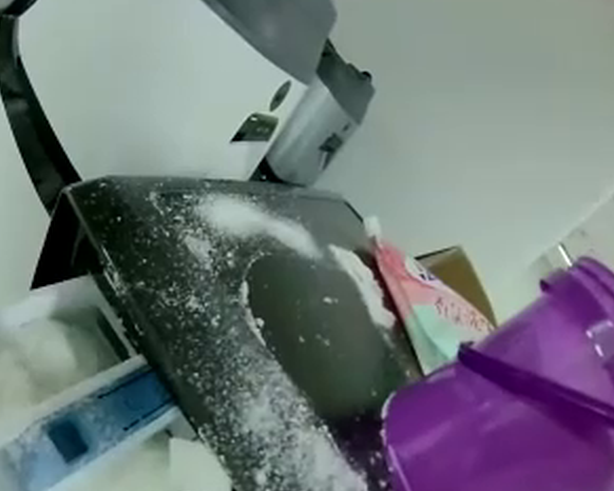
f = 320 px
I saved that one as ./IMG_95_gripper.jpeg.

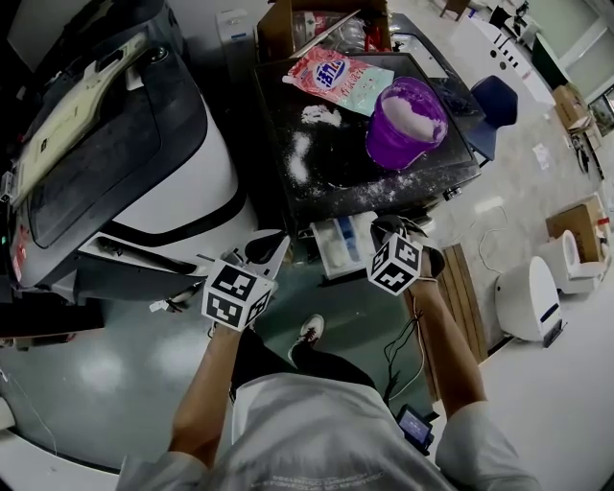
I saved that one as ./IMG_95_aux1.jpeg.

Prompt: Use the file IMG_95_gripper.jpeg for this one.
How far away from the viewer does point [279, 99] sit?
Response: About 53.4 centimeters.

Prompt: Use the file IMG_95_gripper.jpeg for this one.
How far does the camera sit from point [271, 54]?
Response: About 41.3 centimeters.

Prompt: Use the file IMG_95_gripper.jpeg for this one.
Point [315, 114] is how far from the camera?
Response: About 100.6 centimeters.

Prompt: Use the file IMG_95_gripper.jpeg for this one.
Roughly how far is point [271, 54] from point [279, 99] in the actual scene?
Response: About 12.2 centimeters.

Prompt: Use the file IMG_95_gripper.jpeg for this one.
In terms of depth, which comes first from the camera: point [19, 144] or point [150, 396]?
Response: Point [150, 396].

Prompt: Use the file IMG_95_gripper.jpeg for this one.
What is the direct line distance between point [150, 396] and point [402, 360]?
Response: About 24.7 centimeters.

